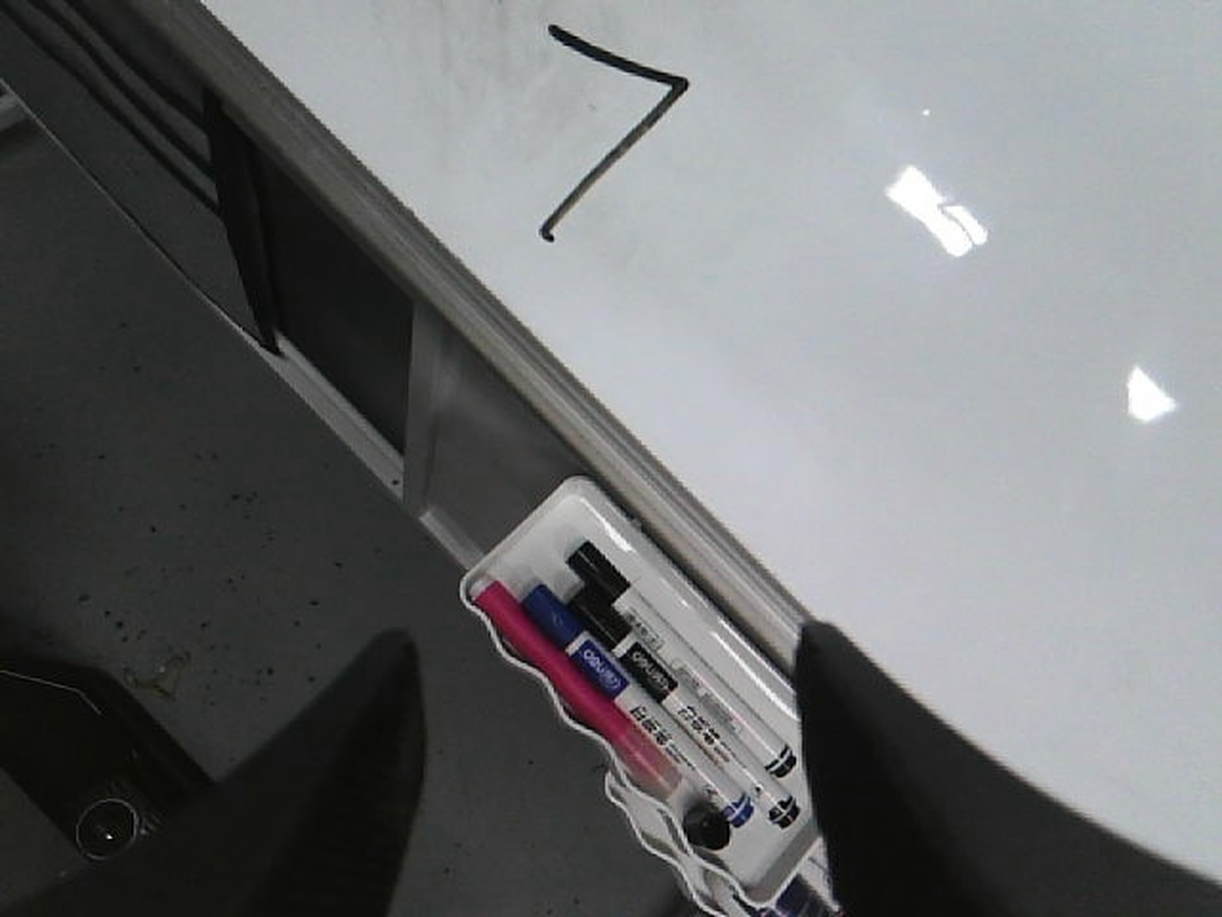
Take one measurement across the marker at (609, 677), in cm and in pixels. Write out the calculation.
Real size ≈ 14.2 cm
Opposite edges: (529, 593), (747, 820)
Size in pixels = sqrt((747 - 529)^2 + (820 - 593)^2) = 315 px
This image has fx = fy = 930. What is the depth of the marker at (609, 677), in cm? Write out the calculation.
Distance = focal length * real size / size in pixels = 930 * 14.2 / 315 = 41.9 cm
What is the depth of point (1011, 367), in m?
0.26
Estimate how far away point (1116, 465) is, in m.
0.25
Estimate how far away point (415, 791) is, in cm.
10.1
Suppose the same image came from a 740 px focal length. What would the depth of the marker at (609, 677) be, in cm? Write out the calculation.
Distance = focal length * real size / size in pixels = 740 * 14.2 / 315 = 33.4 cm
